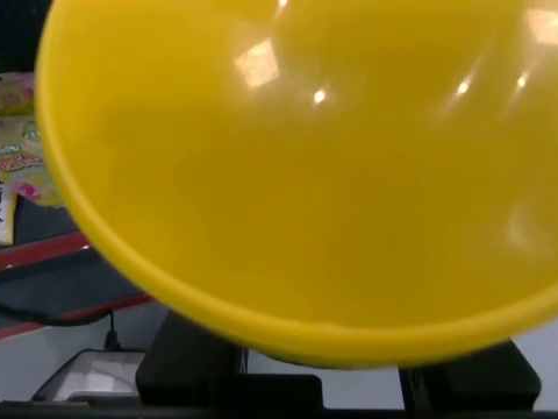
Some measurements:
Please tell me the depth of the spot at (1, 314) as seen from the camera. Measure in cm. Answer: 105.5 centimeters.
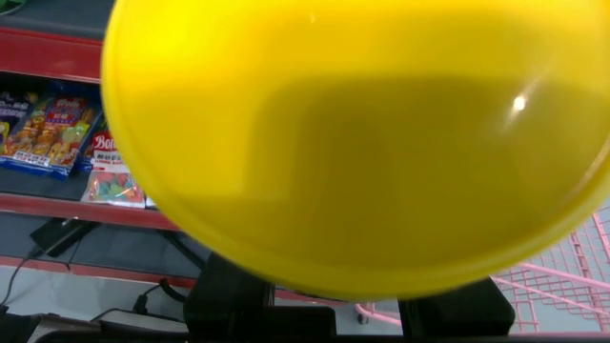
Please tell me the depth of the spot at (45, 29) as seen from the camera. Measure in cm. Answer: 28.8 centimeters.
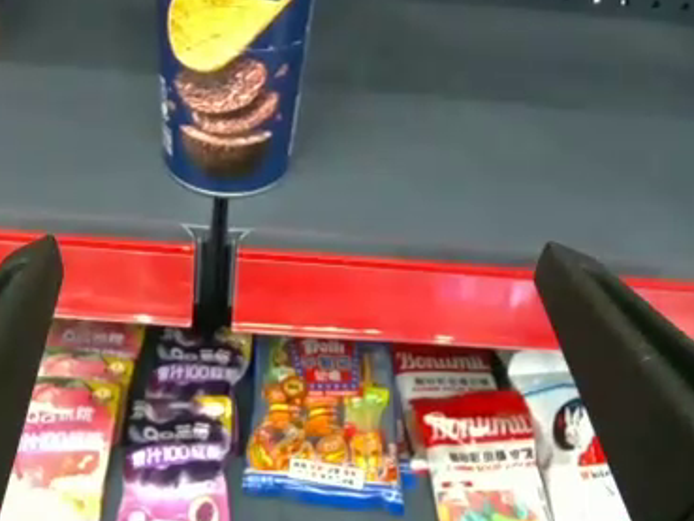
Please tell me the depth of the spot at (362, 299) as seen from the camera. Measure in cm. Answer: 28.9 centimeters.
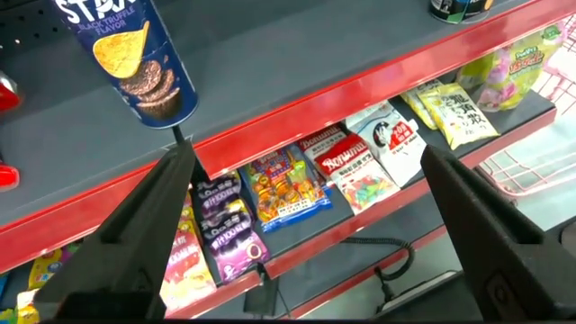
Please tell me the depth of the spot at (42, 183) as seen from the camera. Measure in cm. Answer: 27.0 centimeters.
